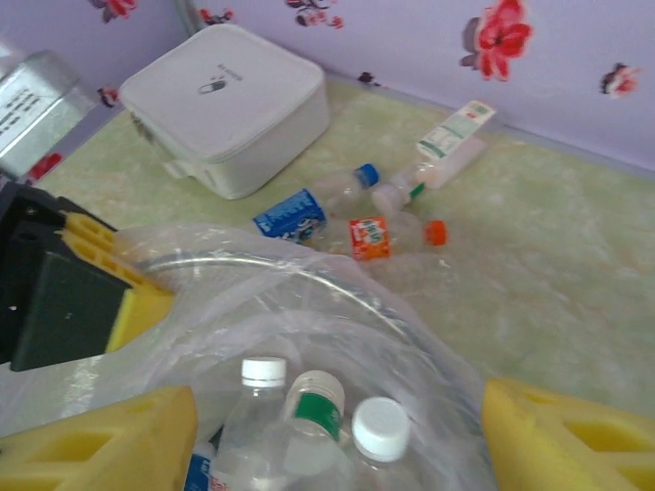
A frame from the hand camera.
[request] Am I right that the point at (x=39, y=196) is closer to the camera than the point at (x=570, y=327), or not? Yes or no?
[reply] yes
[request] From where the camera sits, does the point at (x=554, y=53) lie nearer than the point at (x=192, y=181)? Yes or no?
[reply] yes
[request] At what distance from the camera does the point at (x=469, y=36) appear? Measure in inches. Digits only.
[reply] 21.4
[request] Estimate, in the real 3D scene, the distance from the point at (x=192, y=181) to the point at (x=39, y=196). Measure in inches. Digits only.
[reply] 17.0
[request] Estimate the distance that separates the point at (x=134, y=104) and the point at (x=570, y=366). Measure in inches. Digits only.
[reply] 25.3
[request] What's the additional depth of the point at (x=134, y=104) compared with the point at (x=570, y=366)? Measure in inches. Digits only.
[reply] 5.9
